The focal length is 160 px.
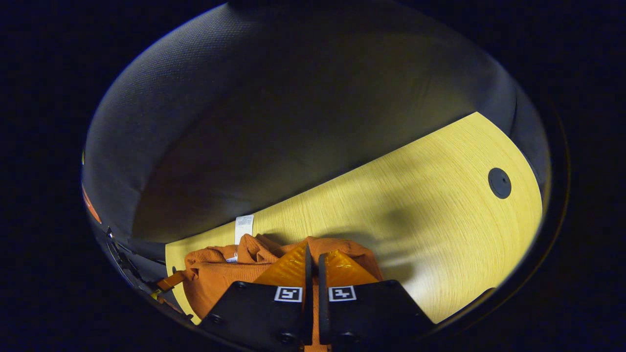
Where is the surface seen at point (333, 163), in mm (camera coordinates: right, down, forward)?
(25, -24, 196)

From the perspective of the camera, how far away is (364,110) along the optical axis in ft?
0.413

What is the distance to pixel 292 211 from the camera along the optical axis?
24.1 cm

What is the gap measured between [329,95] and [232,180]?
0.442ft

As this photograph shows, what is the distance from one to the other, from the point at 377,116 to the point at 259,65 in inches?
4.81

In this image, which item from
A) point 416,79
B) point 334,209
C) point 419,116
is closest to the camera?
point 416,79

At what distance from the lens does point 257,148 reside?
12.8 cm

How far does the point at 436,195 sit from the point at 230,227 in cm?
35.4

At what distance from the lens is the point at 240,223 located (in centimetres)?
25.5

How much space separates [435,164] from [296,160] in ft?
0.715

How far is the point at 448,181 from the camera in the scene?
171 mm

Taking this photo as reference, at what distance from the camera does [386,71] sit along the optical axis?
86 millimetres

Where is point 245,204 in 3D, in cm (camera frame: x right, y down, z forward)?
(-10.3, 4.3, 21.9)

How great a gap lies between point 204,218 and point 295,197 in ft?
0.552

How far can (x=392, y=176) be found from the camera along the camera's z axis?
0.717 feet

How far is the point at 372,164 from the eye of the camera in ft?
0.782

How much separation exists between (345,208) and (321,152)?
103mm

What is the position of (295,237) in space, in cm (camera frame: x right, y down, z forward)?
(-2.7, 9.8, 21.8)

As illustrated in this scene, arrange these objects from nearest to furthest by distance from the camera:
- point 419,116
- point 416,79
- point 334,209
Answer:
point 416,79
point 419,116
point 334,209

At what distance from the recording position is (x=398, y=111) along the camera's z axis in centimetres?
13.8

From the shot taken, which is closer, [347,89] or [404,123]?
[347,89]

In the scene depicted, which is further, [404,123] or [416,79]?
[404,123]

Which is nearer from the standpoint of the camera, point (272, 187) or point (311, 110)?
point (311, 110)
